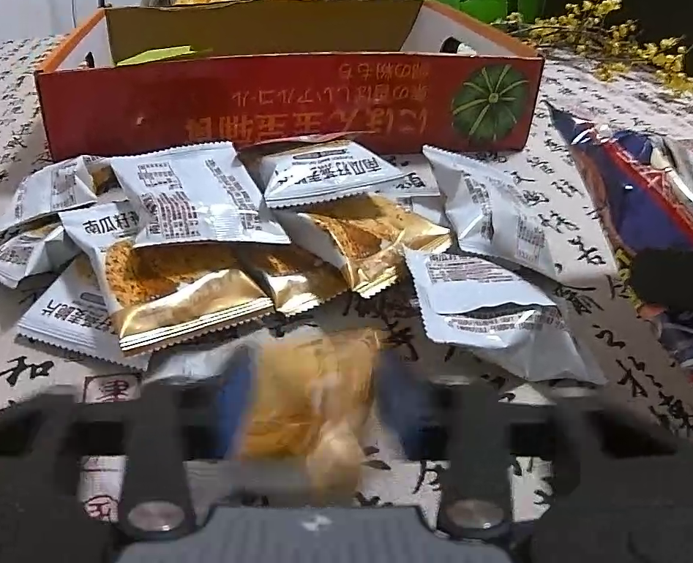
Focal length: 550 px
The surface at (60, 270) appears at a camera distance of 23 centimeters.
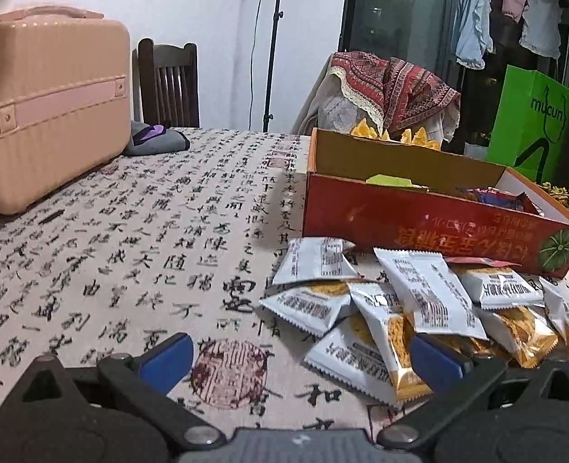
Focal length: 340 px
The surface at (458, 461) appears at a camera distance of 4 centimeters.
